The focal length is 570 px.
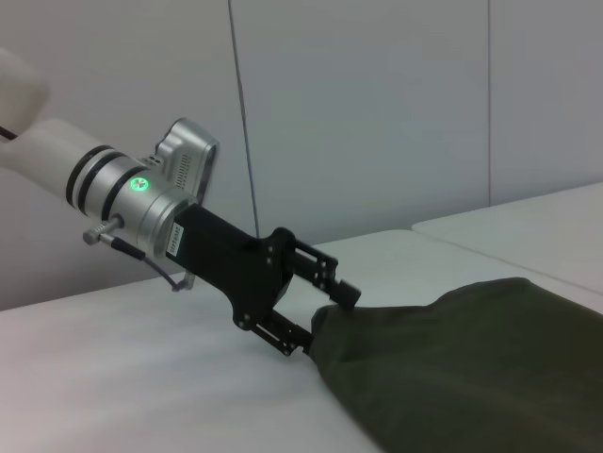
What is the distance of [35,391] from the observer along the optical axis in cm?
46.9

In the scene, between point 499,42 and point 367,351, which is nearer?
point 367,351

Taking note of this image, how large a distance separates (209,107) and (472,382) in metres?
0.521

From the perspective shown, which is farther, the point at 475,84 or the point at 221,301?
the point at 475,84

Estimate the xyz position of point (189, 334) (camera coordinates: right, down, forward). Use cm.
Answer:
(-11.2, 10.2, 54.8)

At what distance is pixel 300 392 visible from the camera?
0.424 metres

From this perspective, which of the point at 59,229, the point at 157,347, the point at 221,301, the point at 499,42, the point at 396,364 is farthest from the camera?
the point at 499,42

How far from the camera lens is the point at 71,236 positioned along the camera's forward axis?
2.416 feet

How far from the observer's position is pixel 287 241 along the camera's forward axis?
16.70 inches

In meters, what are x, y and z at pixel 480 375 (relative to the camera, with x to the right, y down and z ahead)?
(0.124, 0.106, 0.412)

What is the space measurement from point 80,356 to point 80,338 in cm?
4.5

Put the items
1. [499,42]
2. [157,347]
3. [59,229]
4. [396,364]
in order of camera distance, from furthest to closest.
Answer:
[499,42] > [59,229] > [157,347] > [396,364]

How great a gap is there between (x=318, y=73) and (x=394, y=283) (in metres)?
0.345

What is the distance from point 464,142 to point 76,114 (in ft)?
1.870

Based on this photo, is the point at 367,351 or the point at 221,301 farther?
the point at 221,301

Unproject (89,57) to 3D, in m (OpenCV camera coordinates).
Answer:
(-0.269, -0.211, 0.712)

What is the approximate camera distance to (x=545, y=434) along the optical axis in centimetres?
34.4

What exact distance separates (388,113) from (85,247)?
1.535 ft

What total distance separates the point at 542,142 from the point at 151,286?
0.668 m

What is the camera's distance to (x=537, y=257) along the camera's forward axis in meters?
0.666

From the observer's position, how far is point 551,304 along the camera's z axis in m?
0.519

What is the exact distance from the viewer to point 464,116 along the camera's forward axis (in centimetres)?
89.7

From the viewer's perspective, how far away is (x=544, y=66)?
3.024 ft
